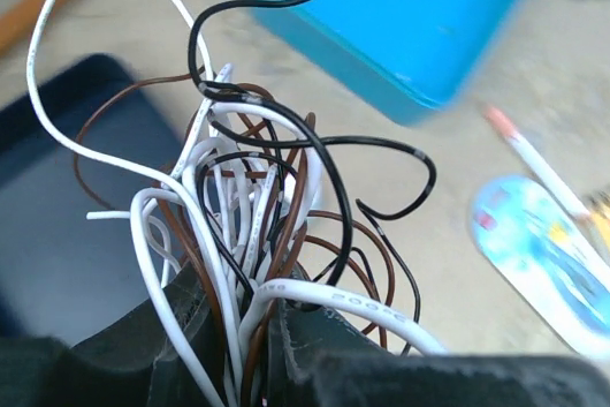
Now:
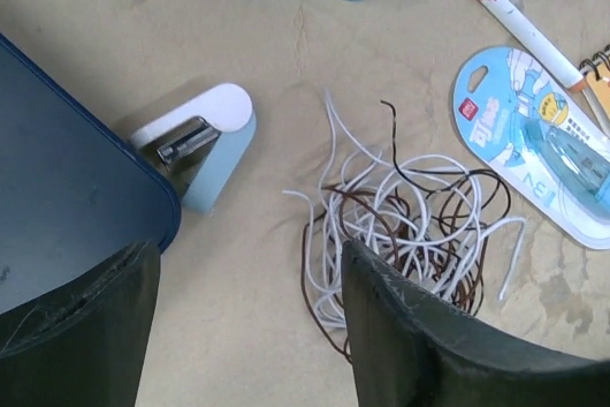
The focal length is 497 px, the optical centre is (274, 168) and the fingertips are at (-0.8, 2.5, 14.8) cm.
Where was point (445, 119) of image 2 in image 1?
[464, 225]
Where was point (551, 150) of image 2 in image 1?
[553, 266]
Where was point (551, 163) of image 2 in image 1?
[553, 276]
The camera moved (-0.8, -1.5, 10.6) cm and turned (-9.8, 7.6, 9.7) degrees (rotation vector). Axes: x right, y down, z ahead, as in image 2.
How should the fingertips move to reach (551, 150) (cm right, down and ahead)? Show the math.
In image 1: (553, 266)
Lens distortion: small
Without the rotation = (553, 266) rotated by (9.8, -7.6, -9.7) degrees = (474, 137)
Shift in x = 474 - 551 = -77 px
Pixels from centre = 474 - 274 = 200 px
Depth = (focal length * move right - pixels from centre * move ahead) / shift = (497 * (-0.8) - 200 * 10.6) / (-77) = (-397.6 - 2120) / (-77) = -2517.6 / (-77) = 32.7 cm
Right of the camera ~ 18.5 cm
Down from the camera ~ -1.2 cm
Offset = (right, down, depth) - fingertips = (18.5, -1.2, 32.7) - (-0.8, 2.5, 14.8) = (19.3, -3.7, 17.9) cm
Between the fingers? no
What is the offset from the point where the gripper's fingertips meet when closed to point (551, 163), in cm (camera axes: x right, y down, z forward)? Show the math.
In image 1: (553, 276)
Lens distortion: small
Without the rotation = (553, 276) rotated by (9.8, -7.6, -9.7) degrees = (475, 146)
Shift in x = 475 - 551 = -76 px
Pixels from centre = 475 - 274 = 201 px
Depth = (focal length * move right - pixels from centre * move ahead) / shift = (497 * (-0.8) - 201 * 10.6) / (-76) = (-397.6 - 2130.6) / (-76) = -2528.2 / (-76) = 33.3 cm
Right of the camera ~ 18.8 cm
Down from the camera ~ -0.4 cm
Offset = (right, down, depth) - fingertips = (18.8, -0.4, 33.3) - (-0.8, 2.5, 14.8) = (19.6, -2.9, 18.5) cm
Between the fingers? no
